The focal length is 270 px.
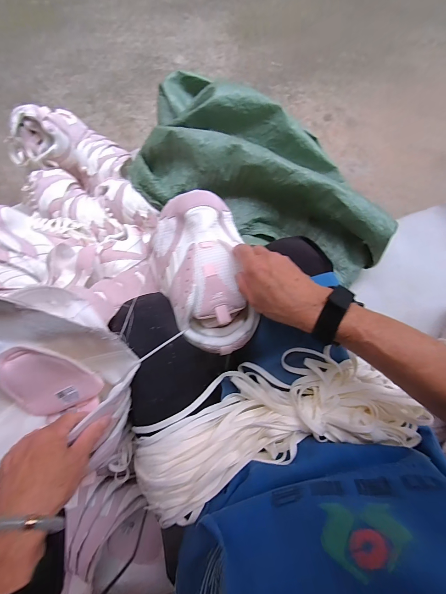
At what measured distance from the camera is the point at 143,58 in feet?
3.522

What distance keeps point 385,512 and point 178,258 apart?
1.150 ft

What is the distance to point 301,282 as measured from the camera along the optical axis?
0.290 m

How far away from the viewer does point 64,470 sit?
0.878 feet

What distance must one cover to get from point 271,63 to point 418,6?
2.256 feet

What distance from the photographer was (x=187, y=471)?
331 millimetres

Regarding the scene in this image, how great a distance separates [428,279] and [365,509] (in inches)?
32.64

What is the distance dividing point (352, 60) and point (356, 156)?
468 mm

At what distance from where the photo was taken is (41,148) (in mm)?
720

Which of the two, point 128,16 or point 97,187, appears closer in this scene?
point 97,187

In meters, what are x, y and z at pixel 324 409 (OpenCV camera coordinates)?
(0.120, 0.134, 0.323)

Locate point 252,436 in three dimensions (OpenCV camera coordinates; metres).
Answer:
(0.036, 0.171, 0.333)

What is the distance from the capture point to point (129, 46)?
1095 mm

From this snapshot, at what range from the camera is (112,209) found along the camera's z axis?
0.731 m

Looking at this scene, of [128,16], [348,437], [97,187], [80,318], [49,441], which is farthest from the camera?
[128,16]

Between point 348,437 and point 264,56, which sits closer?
point 348,437

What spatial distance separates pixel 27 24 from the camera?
1143 millimetres

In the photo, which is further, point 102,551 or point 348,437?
point 102,551

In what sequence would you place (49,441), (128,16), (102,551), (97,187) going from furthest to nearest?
(128,16), (97,187), (102,551), (49,441)

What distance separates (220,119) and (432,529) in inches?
31.92

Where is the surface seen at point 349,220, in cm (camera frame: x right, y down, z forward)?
(30.1, -18.3, 64.8)

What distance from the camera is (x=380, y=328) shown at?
0.847ft

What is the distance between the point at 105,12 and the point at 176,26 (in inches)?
13.69
